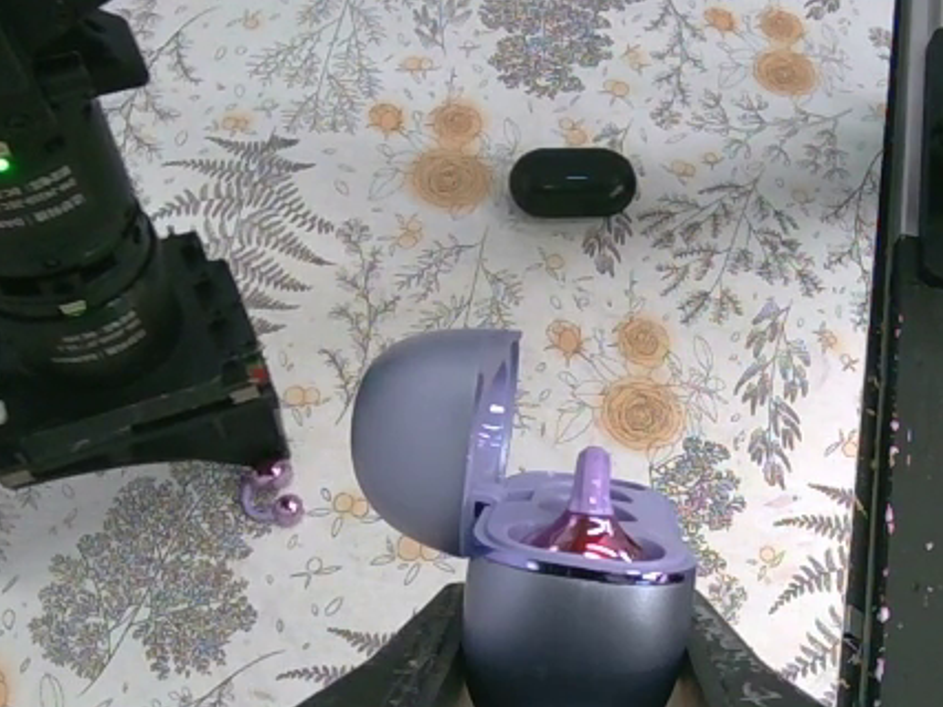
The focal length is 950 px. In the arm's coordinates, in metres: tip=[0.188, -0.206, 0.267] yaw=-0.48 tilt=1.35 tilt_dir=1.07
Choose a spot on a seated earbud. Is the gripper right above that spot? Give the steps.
Seated earbud: at (592, 531)
Going straight down, the gripper lands at: (571, 608)
Error right in the picture: about 0.000 m
Error up in the picture: about -0.007 m (measured in the arm's xy plane; from this camera angle, the point appears above the landing spot)
Picture right, in the arm's axes = (cos(yaw), sin(yaw)) = (cos(-0.48), sin(-0.48)) = (0.887, -0.462)
Picture up, in the arm's axes = (-sin(yaw), cos(yaw)) = (0.462, 0.887)
Move = error right * picture right + error up * picture up = 0.000 * (0.887, -0.462) + (-0.007) * (0.462, 0.887) = (-0.003, -0.006) m
Target = tip + move = (0.188, -0.206) + (-0.003, -0.006) = (0.185, -0.212) m
Distance to move = sqrt((-0.003)^2 + (-0.006)^2) = 0.007 m
Lined up (within 0.02 m)? 0.007 < 0.02, so yes
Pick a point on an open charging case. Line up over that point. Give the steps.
Open charging case: at (577, 637)
Going straight down, the gripper lands at: (571, 608)
Error right in the picture: about -0.002 m
Error up in the picture: about -0.018 m
Picture right, in the arm's axes = (cos(yaw), sin(yaw)) = (cos(-0.48), sin(-0.48)) = (0.887, -0.462)
Picture up, in the arm's axes = (-sin(yaw), cos(yaw)) = (0.462, 0.887)
Move = error right * picture right + error up * picture up = -0.002 * (0.887, -0.462) + (-0.018) * (0.462, 0.887) = (-0.010, -0.015) m
Target = tip + move = (0.188, -0.206) + (-0.010, -0.015) = (0.178, -0.221) m
Distance to move = sqrt((-0.010)^2 + (-0.015)^2) = 0.018 m
Lined up before the move (within 0.02 m)? 0.018 < 0.02, so yes
